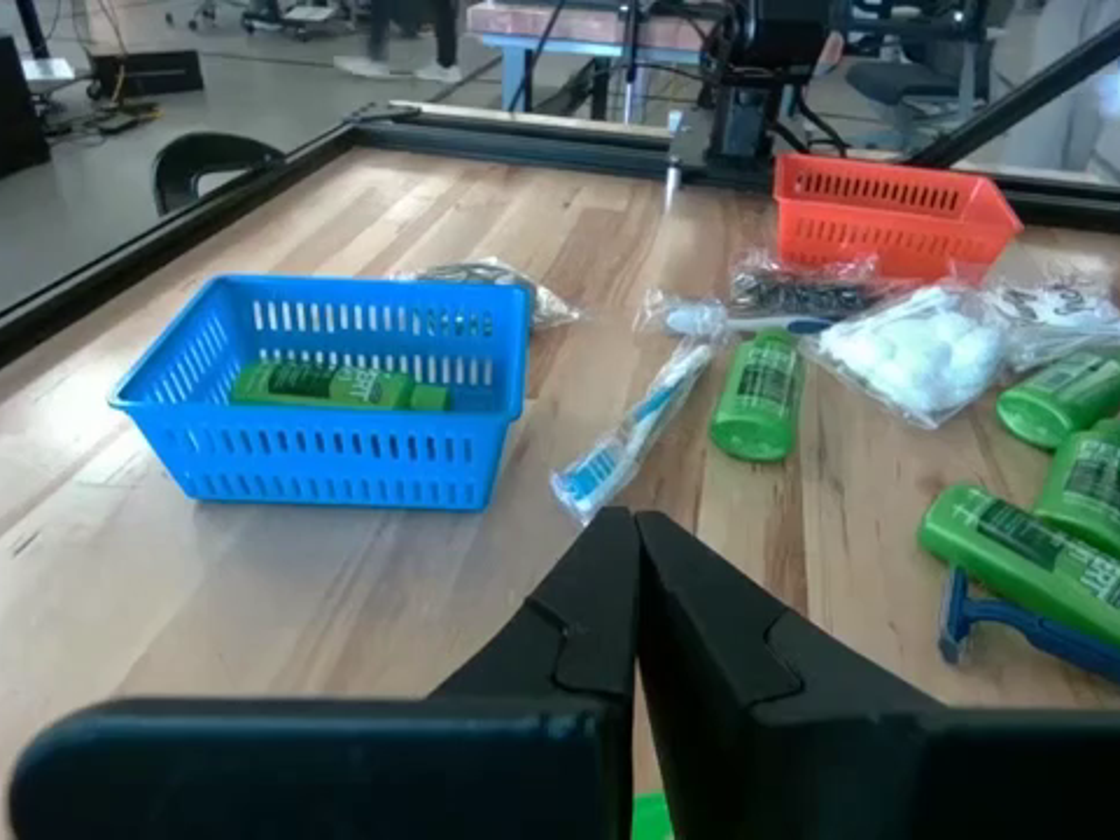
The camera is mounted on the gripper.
Input: I'm curious how wide the white packet at (x=918, y=351) is.
Output: About 8.4 centimeters.
Input: As seen in the photo, which lies farther from the camera: the bagged toothbrush at (x=596, y=477) or the white packet at (x=918, y=351)?
Output: The white packet.
